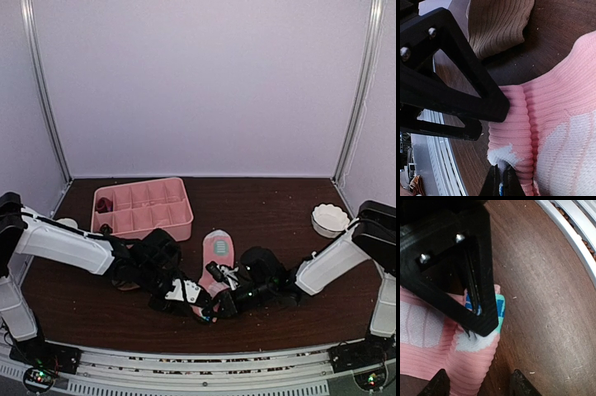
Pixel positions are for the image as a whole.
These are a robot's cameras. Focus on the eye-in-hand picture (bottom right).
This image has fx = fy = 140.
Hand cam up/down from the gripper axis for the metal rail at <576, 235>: up
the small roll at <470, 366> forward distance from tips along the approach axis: 0.3 inches
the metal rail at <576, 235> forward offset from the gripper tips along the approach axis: 2.6 inches
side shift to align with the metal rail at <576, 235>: 3.8 inches right
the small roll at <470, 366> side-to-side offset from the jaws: 0.3 inches left
